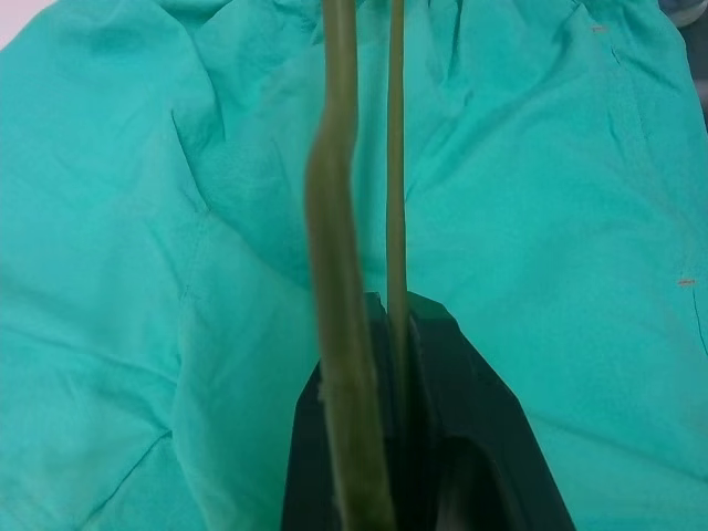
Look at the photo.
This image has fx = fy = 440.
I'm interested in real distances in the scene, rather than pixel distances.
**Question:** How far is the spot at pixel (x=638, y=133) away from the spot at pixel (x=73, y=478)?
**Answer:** 25.5 centimetres

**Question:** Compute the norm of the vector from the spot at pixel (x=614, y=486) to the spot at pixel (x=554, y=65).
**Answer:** 17.3 centimetres

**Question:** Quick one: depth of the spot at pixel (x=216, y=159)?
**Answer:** Depth: 19.5 centimetres.

